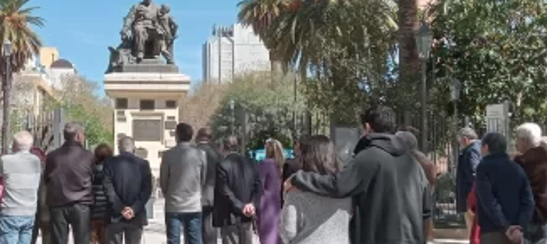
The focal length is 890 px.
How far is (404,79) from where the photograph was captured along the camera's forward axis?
2334 cm

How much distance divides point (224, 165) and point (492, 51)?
55.8 feet

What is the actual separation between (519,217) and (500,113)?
7.89 metres

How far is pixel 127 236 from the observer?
926 centimetres

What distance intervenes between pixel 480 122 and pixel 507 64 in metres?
1.76

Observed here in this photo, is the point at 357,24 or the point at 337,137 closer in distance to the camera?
the point at 337,137

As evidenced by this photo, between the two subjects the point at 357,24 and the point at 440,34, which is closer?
the point at 440,34

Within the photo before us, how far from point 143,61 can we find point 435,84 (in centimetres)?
796

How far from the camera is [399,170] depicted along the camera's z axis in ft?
18.2

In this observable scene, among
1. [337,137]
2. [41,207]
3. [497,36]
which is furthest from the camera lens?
[497,36]

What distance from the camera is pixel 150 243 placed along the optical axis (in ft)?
51.5

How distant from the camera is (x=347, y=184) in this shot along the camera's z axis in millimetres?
5241

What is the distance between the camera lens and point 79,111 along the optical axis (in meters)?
57.3

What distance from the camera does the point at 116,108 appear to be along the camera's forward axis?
22.6 m

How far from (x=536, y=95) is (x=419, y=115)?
521cm

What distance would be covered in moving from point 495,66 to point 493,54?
0.38 meters

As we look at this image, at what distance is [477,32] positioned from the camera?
25.0 m

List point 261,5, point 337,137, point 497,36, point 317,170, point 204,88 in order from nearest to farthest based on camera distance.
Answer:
point 317,170
point 337,137
point 497,36
point 261,5
point 204,88

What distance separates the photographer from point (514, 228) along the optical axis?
7088 mm

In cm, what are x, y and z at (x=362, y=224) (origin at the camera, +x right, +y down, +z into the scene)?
(54, 62, 546)

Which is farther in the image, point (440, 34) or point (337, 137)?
point (440, 34)

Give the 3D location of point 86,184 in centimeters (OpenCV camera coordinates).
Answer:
(-186, 62, 883)

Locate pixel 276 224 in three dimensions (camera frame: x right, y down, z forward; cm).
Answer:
(3, 117, 1028)
